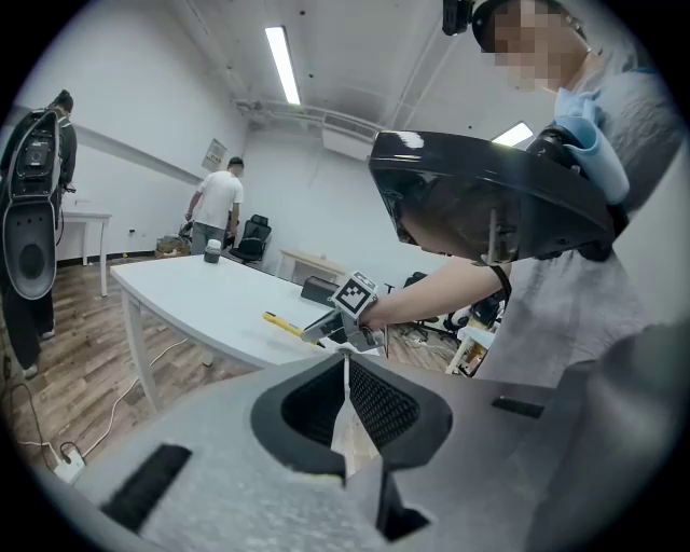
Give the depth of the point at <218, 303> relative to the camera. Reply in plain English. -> Seen from the camera, the point at <218, 303> lies at a depth of 39.9 cm.
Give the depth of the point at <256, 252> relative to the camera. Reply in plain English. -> Seen from the camera, the point at <256, 252> lies at a depth of 275.0 cm.
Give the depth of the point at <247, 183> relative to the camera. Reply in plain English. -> Seen from the camera, the point at <247, 183> lies at a depth of 287.8 cm.
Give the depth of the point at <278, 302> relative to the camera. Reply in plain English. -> Seen from the camera, the point at <278, 302> lies at a depth of 56.5 cm.
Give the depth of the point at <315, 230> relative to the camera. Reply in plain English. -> Seen from the camera, the point at <315, 230> lies at a depth of 313.5 cm.
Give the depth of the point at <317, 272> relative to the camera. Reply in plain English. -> Seen from the camera, the point at <317, 272> lies at a depth of 324.6 cm.
